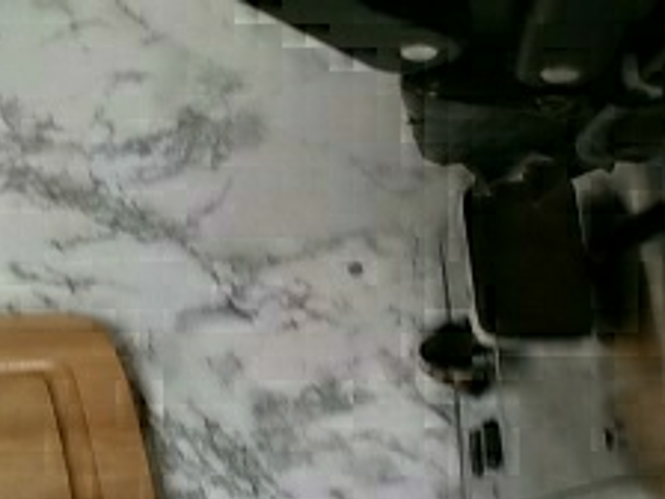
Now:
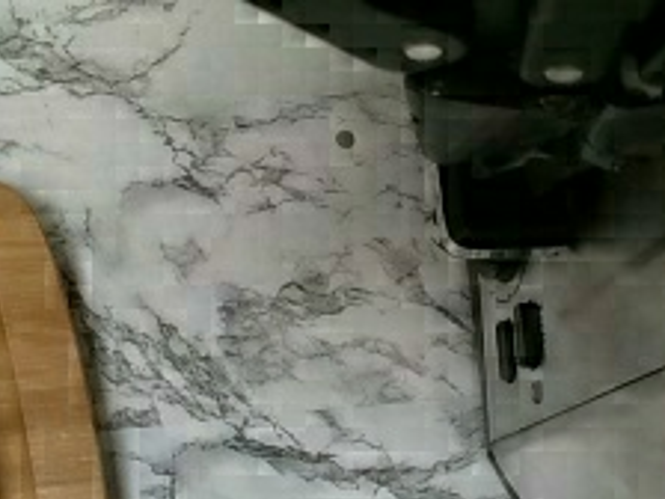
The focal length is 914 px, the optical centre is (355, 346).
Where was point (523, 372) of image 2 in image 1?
[487, 472]
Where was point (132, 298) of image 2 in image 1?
[184, 401]
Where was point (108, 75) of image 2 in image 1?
[167, 223]
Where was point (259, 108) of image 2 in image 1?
[287, 247]
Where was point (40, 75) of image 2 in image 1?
[113, 225]
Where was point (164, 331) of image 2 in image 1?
[210, 427]
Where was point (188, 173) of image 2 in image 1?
[229, 300]
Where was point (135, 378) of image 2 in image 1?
[186, 465]
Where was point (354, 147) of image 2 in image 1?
[363, 276]
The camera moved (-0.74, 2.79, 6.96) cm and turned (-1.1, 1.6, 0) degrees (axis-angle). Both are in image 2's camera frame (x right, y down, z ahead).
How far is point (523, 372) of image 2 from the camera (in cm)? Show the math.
Match in image 1: (487, 472)
Lens distortion: small
Without the rotation = (487, 472) rotated by (1.1, -1.6, 0) degrees = (461, 454)
Parallax in y = 454 - 372 = 82 px
Pixels from centre = 454 - 346 = 108 px
Depth = (focal length * move down - pixels from centre * move ahead) / parallax = (914 * 2.79 - 108 * 6.96) / 82 = (2550.06 - 751.68) / 82 = 1798.38 / 82 = 21.9 cm
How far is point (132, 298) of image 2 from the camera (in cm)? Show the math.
Match in image 1: (184, 401)
Lens distortion: small
Without the rotation = (184, 401) rotated by (1.1, -1.6, 0) degrees = (158, 384)
Parallax in y = 384 - 298 = 86 px
Pixels from centre = 384 - 346 = 38 px
Depth = (focal length * move down - pixels from centre * move ahead) / parallax = (914 * 2.79 - 38 * 6.96) / 86 = (2550.06 - 264.48) / 86 = 2285.58 / 86 = 26.6 cm
